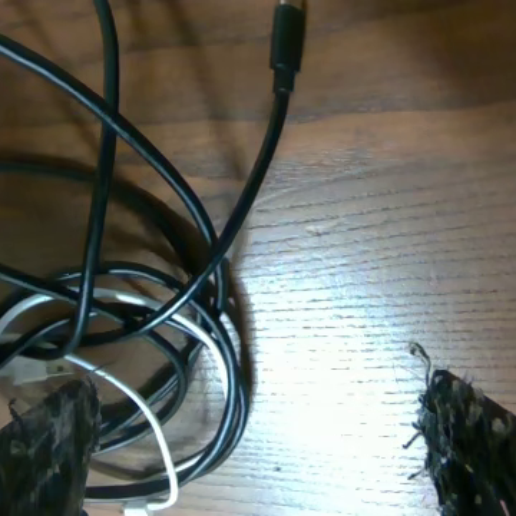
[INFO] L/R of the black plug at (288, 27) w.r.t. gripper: Right
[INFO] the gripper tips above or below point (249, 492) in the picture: Above
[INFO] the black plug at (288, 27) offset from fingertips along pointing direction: 0.091 metres
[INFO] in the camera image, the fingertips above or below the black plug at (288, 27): Below
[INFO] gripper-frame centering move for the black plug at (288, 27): 0.012 metres right, 0.076 metres up
